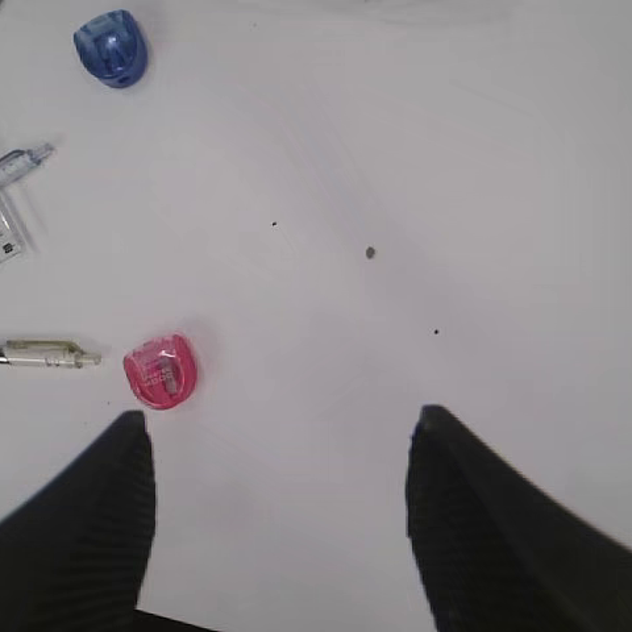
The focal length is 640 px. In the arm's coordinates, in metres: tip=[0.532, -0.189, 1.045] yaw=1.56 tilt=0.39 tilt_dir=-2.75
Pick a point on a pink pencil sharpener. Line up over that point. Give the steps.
Pink pencil sharpener: pixel (162, 371)
Going straight down, the gripper lands at: (339, 305)
Gap right in the picture ≈ -0.100 m
Gap up in the picture ≈ -0.037 m
Picture right, in the arm's axes = (cos(yaw), sin(yaw)) = (cos(1.56), sin(1.56)) = (0.011, 1.000)
Picture up, in the arm's axes = (-sin(yaw), cos(yaw)) = (-1.000, 0.011)
Move = gap right × picture right + gap up × picture up = -0.100 × (0.011, 1.000) + (-0.037) × (-1.000, 0.011) = (0.036, -0.100) m
Goal = tip + move = (0.532, -0.189) + (0.036, -0.100) = (0.568, -0.289) m
Length of the move = √(0.036² + (-0.100)²) = 0.106 m
Lined up before moving (within 0.02 m)? 0.106 ≥ 0.02, so no
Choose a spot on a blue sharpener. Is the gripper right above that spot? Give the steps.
Blue sharpener: pixel (112, 49)
Going straight down, the gripper lands at: (339, 305)
Gap right in the picture ≈ -0.131 m
Gap up in the picture ≈ 0.149 m
Picture right, in the arm's axes = (cos(yaw), sin(yaw)) = (cos(1.56), sin(1.56)) = (0.011, 1.000)
Picture up, in the arm's axes = (-sin(yaw), cos(yaw)) = (-1.000, 0.011)
Move = gap right × picture right + gap up × picture up = -0.131 × (0.011, 1.000) + 0.149 × (-1.000, 0.011) = (-0.150, -0.129) m
Goal = tip + move = (0.532, -0.189) + (-0.150, -0.129) = (0.382, -0.318) m
Length of the move = √((-0.150)² + (-0.129)²) = 0.198 m
Lined up (within 0.02 m)? 0.198 ≥ 0.02, so no
